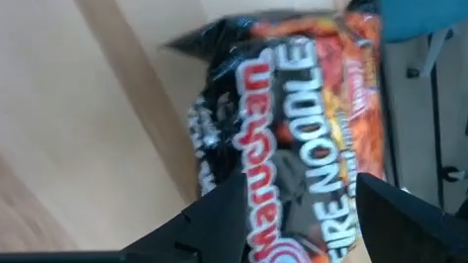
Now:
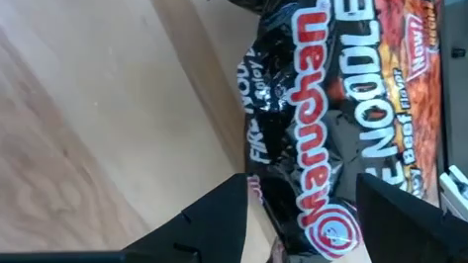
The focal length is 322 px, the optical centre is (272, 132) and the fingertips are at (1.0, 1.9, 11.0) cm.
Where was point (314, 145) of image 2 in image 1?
[263, 184]
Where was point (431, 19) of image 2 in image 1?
[369, 63]
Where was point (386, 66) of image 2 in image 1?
[328, 108]
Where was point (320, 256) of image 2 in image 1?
out of view
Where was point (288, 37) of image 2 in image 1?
[233, 87]
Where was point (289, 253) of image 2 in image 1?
out of view
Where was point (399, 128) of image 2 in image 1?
[343, 163]
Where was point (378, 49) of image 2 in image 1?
[320, 93]
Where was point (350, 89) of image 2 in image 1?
[296, 130]
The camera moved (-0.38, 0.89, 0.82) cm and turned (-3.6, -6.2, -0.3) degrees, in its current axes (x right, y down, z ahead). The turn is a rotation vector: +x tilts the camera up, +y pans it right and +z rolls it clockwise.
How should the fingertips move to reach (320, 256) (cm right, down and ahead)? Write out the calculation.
In image 1: out of view, so can't triangulate
Estimated depth ~ 12.2 cm
Right of the camera = (x - centre x) * depth / focal length = (320 - 272) * 12.2 / 322 = 1.8 cm
Down from the camera = (y - centre y) * depth / focal length = (256 - 132) * 12.2 / 322 = 4.7 cm
From the fingertips = (right, down, depth) - fingertips = (1.8, 4.7, 12.2) - (1.0, 1.9, 11.0) = (0.8, 2.8, 1.2) cm
Between the fingers? no
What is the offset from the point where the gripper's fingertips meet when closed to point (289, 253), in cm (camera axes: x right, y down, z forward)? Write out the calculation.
In image 1: out of view, so can't triangulate
Estimated depth ~ 12.2 cm
Right of the camera = (x - centre x) * depth / focal length = (289 - 272) * 12.2 / 322 = 0.6 cm
Down from the camera = (y - centre y) * depth / focal length = (253 - 132) * 12.2 / 322 = 4.6 cm
From the fingertips = (right, down, depth) - fingertips = (0.6, 4.6, 12.2) - (1.0, 1.9, 11.0) = (-0.4, 2.7, 1.2) cm
Between the fingers? no
